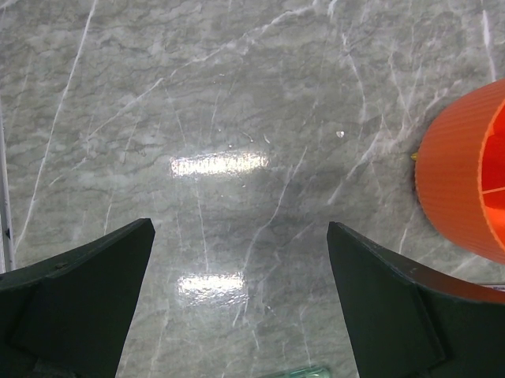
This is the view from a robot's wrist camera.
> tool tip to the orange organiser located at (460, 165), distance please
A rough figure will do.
about 6 in
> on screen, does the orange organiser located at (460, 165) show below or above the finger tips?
above
